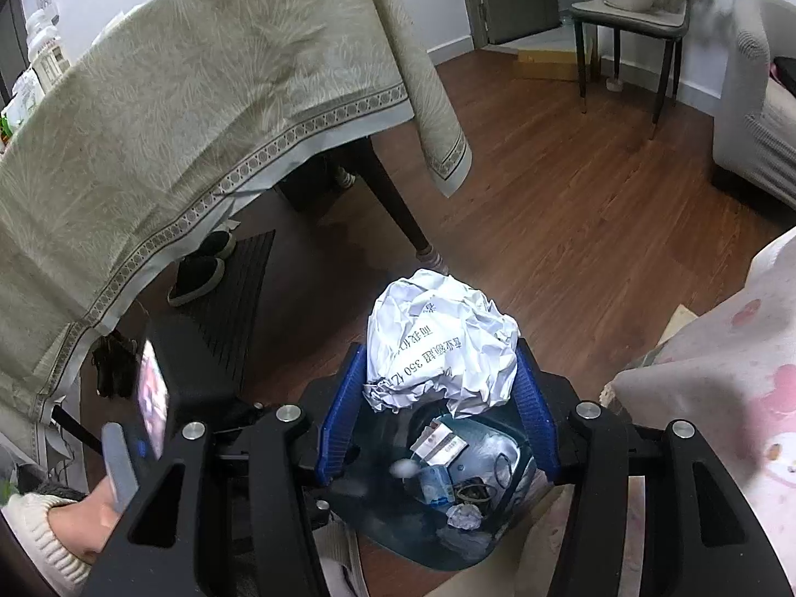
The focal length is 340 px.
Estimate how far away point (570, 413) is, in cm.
7.4
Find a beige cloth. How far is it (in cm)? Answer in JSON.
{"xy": [192, 109], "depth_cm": 25.4}
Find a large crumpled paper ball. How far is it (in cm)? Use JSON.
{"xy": [441, 345], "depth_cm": 9.6}
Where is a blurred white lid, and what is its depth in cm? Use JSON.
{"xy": [406, 465], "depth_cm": 51.3}
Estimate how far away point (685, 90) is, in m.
1.035
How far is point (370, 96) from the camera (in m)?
0.355
